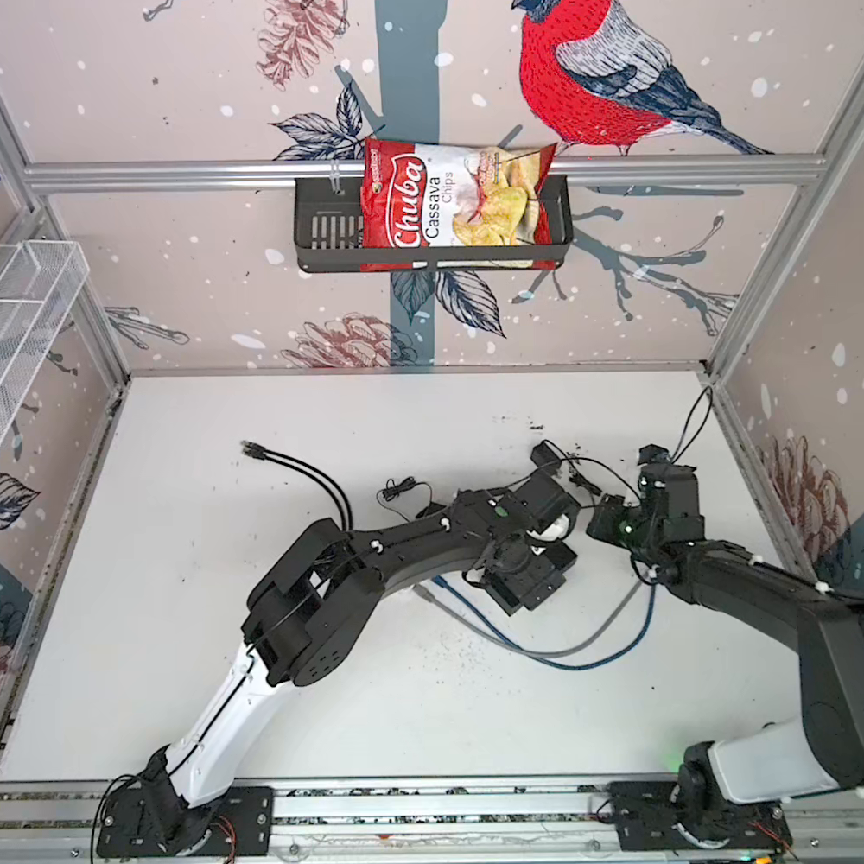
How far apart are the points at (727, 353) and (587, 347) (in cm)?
27.2
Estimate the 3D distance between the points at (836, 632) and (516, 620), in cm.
48.5
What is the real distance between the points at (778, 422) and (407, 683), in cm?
81.5
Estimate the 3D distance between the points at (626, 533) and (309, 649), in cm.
47.6
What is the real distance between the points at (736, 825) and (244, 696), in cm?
55.6
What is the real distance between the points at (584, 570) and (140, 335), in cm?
91.9
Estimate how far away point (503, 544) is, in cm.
69.6
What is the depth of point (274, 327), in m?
1.228
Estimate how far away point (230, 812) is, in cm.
75.1
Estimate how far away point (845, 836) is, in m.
0.734
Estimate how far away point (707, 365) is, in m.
1.281
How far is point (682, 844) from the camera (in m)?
0.723
